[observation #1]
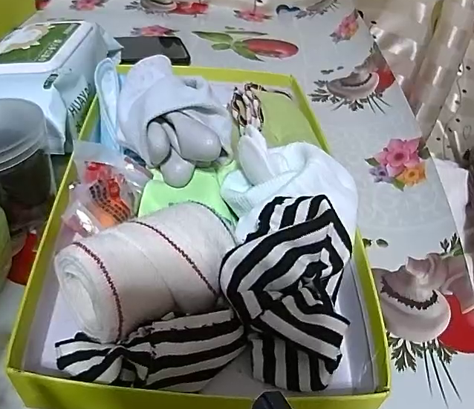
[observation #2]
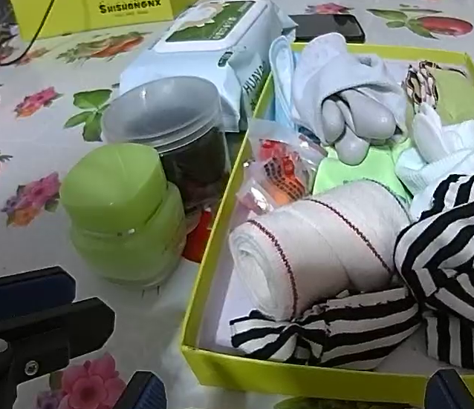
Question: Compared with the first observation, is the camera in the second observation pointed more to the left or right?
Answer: left

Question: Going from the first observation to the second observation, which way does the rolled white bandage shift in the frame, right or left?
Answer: right

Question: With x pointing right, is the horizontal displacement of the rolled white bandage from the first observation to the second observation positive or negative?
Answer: positive

